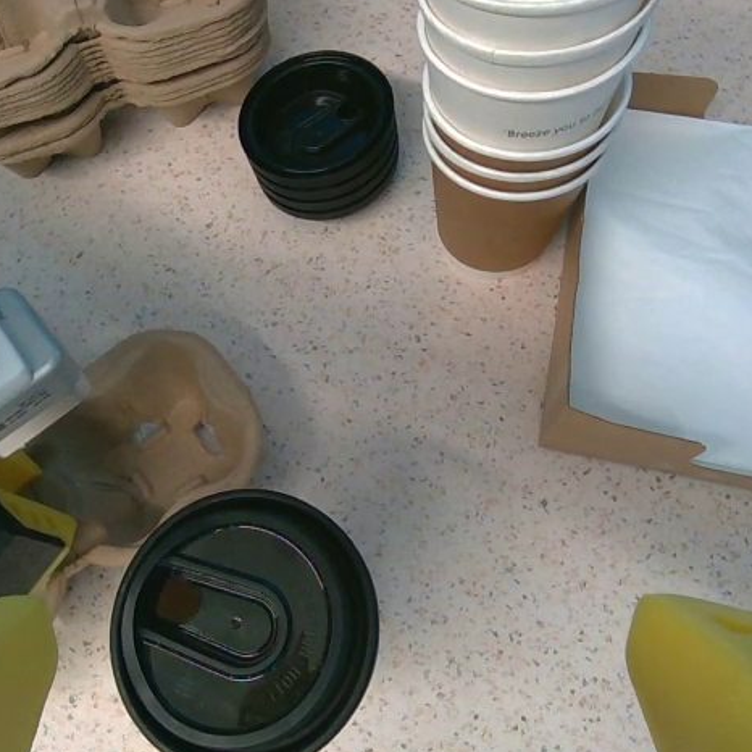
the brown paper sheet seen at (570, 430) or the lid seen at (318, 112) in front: The brown paper sheet.
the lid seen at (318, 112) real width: 8.8 cm.
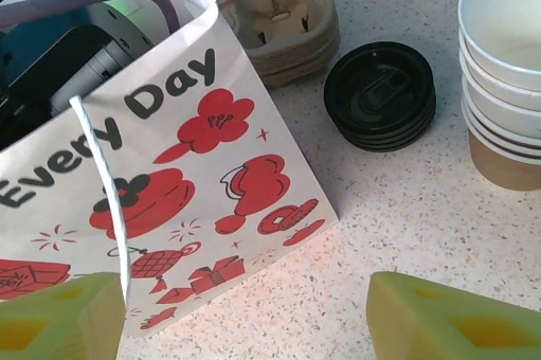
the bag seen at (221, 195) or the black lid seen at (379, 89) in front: The bag.
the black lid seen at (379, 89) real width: 8.7 cm.
